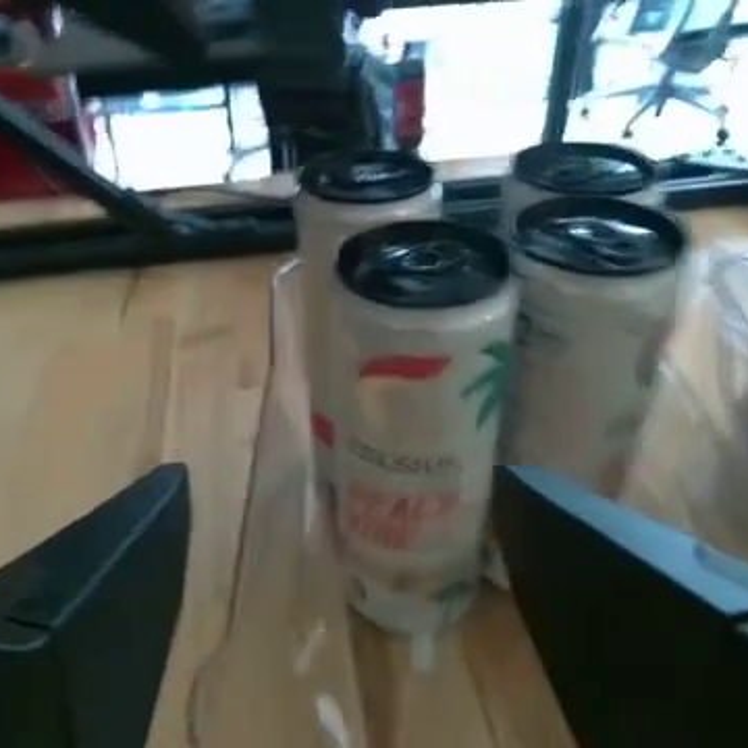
**Question:** What forward distance along the gripper's pointing direction separates the fingertips from the soda can at [593, 169]? I need it in centimetres. A rough figure will do. Don't use digits.
**Answer:** sixteen centimetres

**Question:** Looking at this photo, what's the depth of the white can at [601, 248]? I need it in centimetres. A rough figure will do. Don't use digits.
**Answer:** twenty centimetres

**Question:** Need to align with the white can at [601, 248]: what's my horizontal and vertical correction? I need it in centimetres. A rough figure will do. Don't use digits.
**Answer:** right by eight centimetres / up by two centimetres

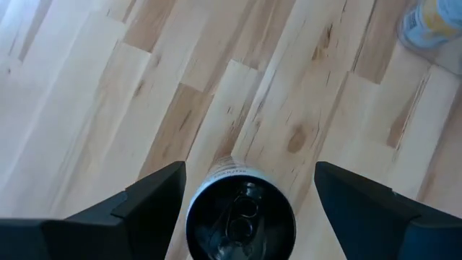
**Question:** Looking at this photo, what's the depth of the can at [240, 215]? I need it in centimetres. A rough figure will do. Don't use digits.
**Answer:** eleven centimetres

**Question:** Need to align with the can at [240, 215]: what's my horizontal and vertical correction? I need it in centimetres. A rough figure will do. Don't use digits.
**Answer:** left by one centimetre / down by two centimetres

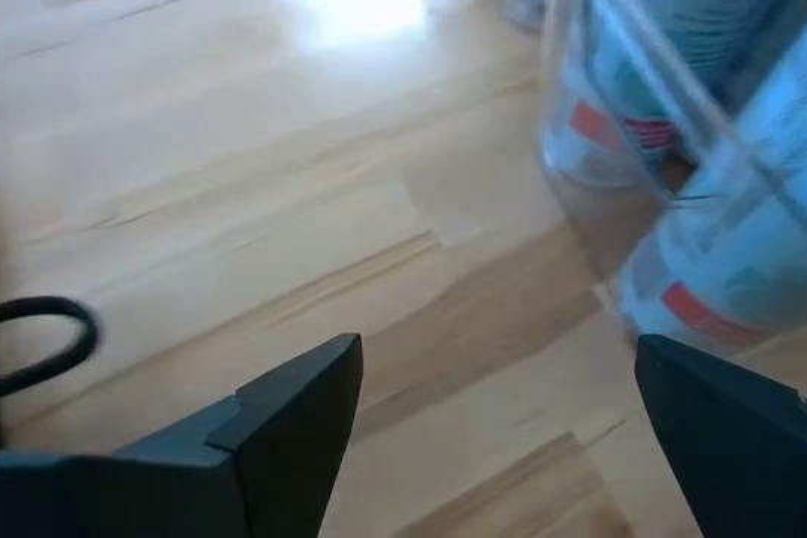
**Question:** Looking at this photo, what's the depth of the white can at [733, 274]? I need it in centimetres. A rough figure will do. Don't use digits.
**Answer:** fourteen centimetres

**Question:** Need to align with the white can at [733, 274]: what's my horizontal and vertical correction? I need it in centimetres. A rough figure will do. Don't use digits.
**Answer:** right by seven centimetres / up by one centimetre

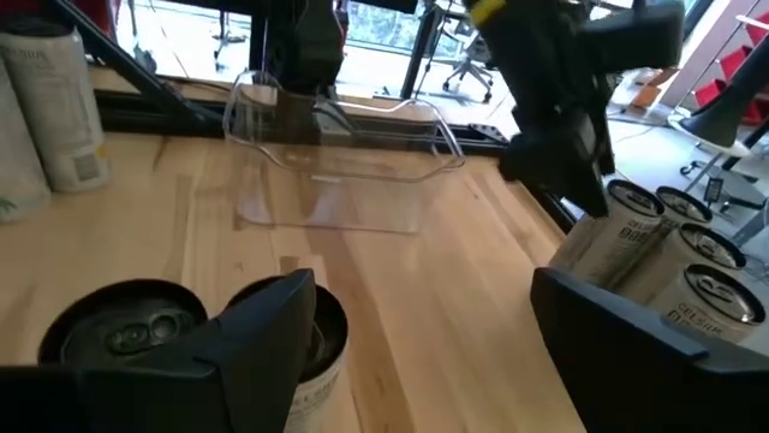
**Question:** Looking at this photo, what's the depth of the soda can at [695, 245]? I need it in centimetres. A rough figure will do. Don't use digits.
**Answer:** thirty-two centimetres

**Question:** Need to align with the white can at [46, 65]: what's my horizontal and vertical correction? I need it in centimetres. A rough figure will do. Don't use digits.
**Answer:** left by twenty-nine centimetres / up by six centimetres

